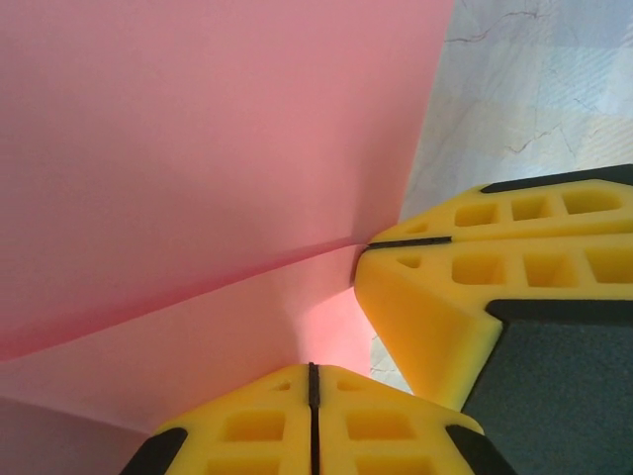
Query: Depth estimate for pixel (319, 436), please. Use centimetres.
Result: 6.3 centimetres
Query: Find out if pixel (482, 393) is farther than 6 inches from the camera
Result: No
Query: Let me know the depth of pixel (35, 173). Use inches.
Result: 1.8 inches
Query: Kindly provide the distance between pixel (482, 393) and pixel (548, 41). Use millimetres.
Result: 136 millimetres
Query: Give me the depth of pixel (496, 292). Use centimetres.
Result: 7.0 centimetres
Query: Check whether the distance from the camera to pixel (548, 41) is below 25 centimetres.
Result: Yes
